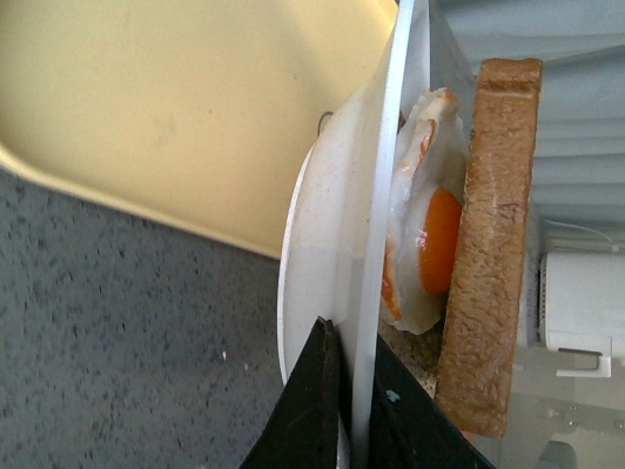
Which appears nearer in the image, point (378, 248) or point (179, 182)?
point (378, 248)

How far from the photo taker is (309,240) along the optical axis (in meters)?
0.117

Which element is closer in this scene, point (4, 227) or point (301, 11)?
point (4, 227)

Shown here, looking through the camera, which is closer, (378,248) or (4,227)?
(378,248)

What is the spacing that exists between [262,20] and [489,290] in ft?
0.608

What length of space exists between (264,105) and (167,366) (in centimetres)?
13.3

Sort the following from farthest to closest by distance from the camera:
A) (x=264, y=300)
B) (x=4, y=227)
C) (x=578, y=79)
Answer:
(x=578, y=79) > (x=264, y=300) > (x=4, y=227)

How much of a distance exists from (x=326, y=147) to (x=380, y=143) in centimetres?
5.0

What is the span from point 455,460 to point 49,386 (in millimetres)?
127

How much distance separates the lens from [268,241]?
0.754ft

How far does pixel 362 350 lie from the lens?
7.6cm

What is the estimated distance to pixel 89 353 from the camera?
152mm

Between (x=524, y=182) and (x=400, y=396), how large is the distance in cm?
7.0

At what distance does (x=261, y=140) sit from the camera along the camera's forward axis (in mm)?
232

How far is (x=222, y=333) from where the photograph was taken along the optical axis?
205 millimetres

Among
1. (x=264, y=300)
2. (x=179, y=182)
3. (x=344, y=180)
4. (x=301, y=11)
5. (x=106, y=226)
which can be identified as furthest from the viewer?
(x=301, y=11)

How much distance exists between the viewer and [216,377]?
20.1 centimetres

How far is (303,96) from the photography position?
0.872 ft

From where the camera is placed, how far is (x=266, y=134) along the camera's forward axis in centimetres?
23.6

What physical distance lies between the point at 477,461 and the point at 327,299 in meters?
0.048

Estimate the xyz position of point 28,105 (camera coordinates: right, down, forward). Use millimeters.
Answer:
(-84, -38, 134)

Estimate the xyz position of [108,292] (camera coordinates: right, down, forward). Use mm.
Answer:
(-70, 20, 158)

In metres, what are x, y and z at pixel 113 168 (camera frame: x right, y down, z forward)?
(-0.068, -0.023, 0.158)
